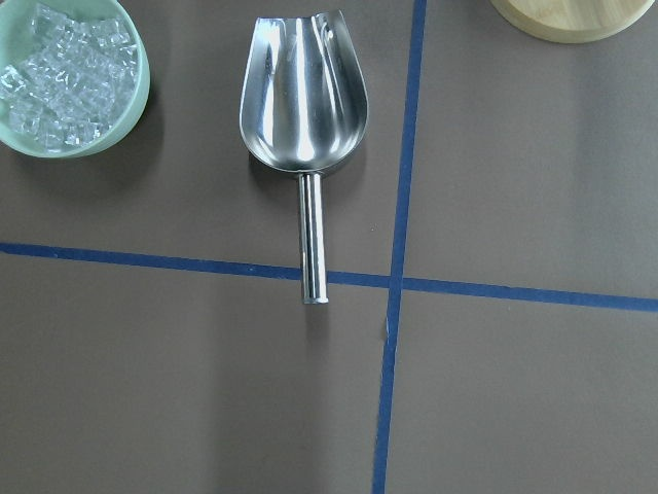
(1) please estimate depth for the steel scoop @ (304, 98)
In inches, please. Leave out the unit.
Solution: 14.6
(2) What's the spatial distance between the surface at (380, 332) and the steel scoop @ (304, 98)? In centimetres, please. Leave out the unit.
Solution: 19.5
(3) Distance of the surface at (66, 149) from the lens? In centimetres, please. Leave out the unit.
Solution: 36.5
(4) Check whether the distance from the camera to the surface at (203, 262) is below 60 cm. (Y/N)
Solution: Y
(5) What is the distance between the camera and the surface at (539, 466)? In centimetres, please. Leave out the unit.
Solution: 36.8
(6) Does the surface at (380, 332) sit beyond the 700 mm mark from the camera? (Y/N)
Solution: N
